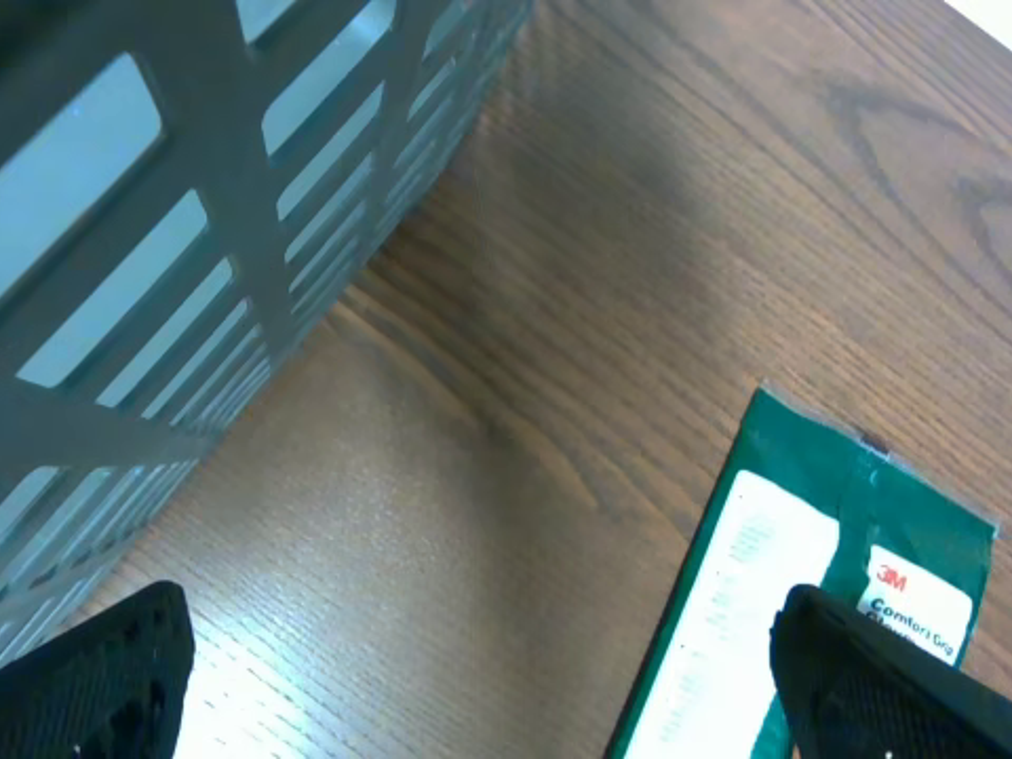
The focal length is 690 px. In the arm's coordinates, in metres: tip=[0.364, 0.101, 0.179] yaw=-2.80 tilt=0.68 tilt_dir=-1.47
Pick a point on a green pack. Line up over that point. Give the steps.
Green pack: at (821, 517)
Spot straight below the gripper: (382, 555)
Error right in the picture ≈ 0.193 m
Error up in the picture ≈ 0.017 m
Picture right, in the arm's axes = (cos(yaw), sin(yaw)) = (cos(-2.80), sin(-2.80)) = (-0.942, -0.335)
Picture up, in the arm's axes = (-sin(yaw), cos(yaw)) = (0.335, -0.942)
Move = error right × picture right + error up × picture up = 0.193 × (-0.942, -0.335) + 0.017 × (0.335, -0.942) = (-0.176, -0.081) m
Goal = tip + move = (0.364, 0.101) + (-0.176, -0.081) = (0.188, 0.020) m
Distance to move = √((-0.176)² + (-0.081)²) = 0.194 m
Lined up before the move (within 0.02 m)? 0.194 ≥ 0.02, so no
